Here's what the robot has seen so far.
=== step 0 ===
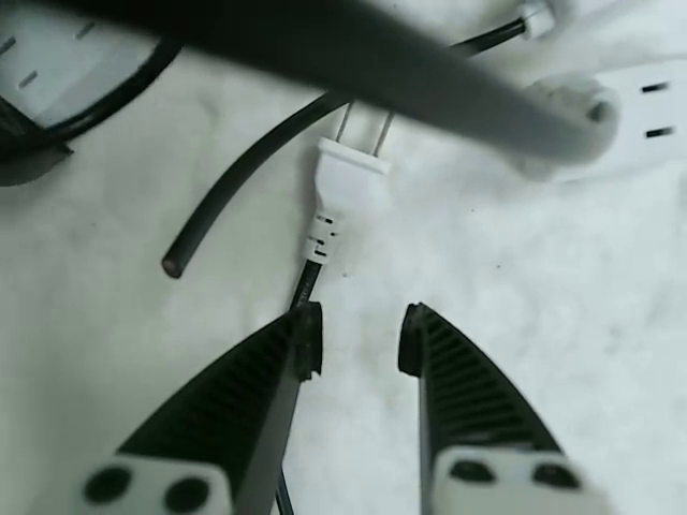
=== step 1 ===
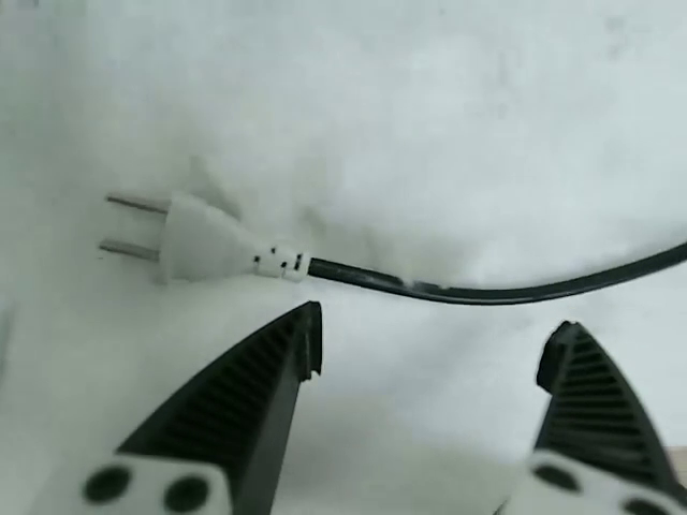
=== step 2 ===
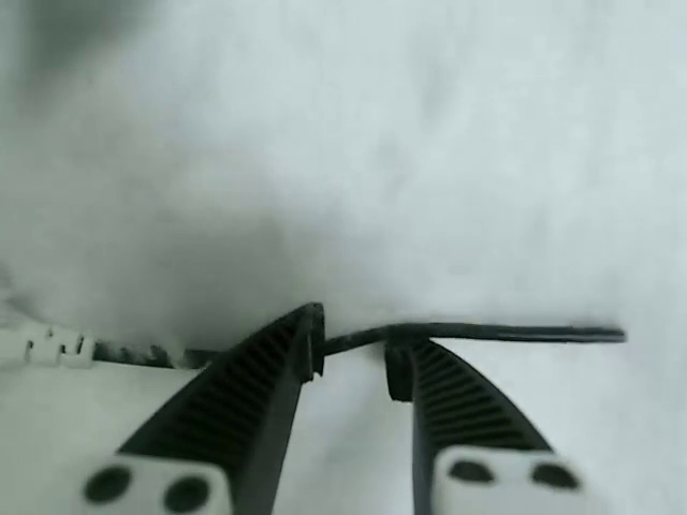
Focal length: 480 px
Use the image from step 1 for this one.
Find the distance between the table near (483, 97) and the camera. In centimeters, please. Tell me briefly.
12.2 cm, roughly.
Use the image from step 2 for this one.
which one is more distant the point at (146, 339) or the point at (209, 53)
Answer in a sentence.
The point at (146, 339) is more distant.
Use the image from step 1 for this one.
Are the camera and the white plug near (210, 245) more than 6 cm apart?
Yes
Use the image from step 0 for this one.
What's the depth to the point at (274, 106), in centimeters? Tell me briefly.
Approximately 15.6 cm.
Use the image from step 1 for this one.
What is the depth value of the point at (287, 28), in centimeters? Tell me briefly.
11.3 cm, roughly.
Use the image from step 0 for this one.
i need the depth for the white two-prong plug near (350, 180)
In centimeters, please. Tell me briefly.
Looks like 15.0 cm.
